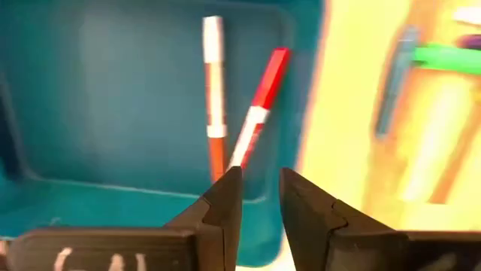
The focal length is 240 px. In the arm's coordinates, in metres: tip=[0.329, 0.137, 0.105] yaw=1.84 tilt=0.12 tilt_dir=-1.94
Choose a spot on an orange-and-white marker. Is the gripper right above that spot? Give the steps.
Orange-and-white marker: pixel (214, 89)
Spot straight below the gripper: (265, 128)
Gap right in the picture: about -0.041 m
Gap up in the picture: about 0.033 m
Picture right, in the arm's axes = (cos(yaw), sin(yaw)) = (cos(1.84), sin(1.84)) = (-0.266, 0.964)
Picture up, in the arm's axes = (-sin(yaw), cos(yaw)) = (-0.964, -0.266)
Move = gap right * picture right + gap up * picture up = -0.041 * (-0.266, 0.964) + 0.033 * (-0.964, -0.266) = (-0.021, -0.048) m
Target = tip + move = (0.329, 0.137) + (-0.021, -0.048) = (0.308, 0.089) m
Length of the move = sqrt((-0.021)^2 + (-0.048)^2) = 0.052 m
Lined up (within 0.02 m)? 0.052 >= 0.02, so no
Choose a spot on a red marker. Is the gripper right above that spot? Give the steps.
Red marker: pixel (258, 105)
Spot straight below the gripper: (265, 128)
Gap right in the picture: about -0.006 m
Gap up in the picture: about 0.020 m
Picture right, in the arm's axes = (cos(yaw), sin(yaw)) = (cos(1.84), sin(1.84)) = (-0.266, 0.964)
Picture up, in the arm's axes = (-sin(yaw), cos(yaw)) = (-0.964, -0.266)
Move = gap right * picture right + gap up * picture up = -0.006 * (-0.266, 0.964) + 0.020 * (-0.964, -0.266) = (-0.018, -0.011) m
Target = tip + move = (0.329, 0.137) + (-0.018, -0.011) = (0.311, 0.126) m
Length of the move = sqrt((-0.018)^2 + (-0.011)^2) = 0.021 m
Lined up (within 0.02 m)? 0.021 >= 0.02, so no
